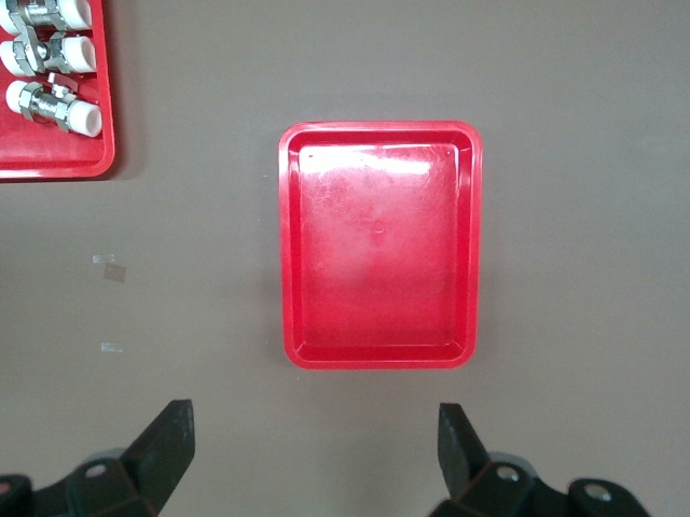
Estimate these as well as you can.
Does the red tray at x=382, y=196 stretch wider than 0.45 metres?
A: Yes
B: No
B
What's the camera depth reading for the red tray at x=382, y=196?
A: 0.57 metres
B: 0.13 metres
C: 0.27 metres
D: 1.20 metres
A
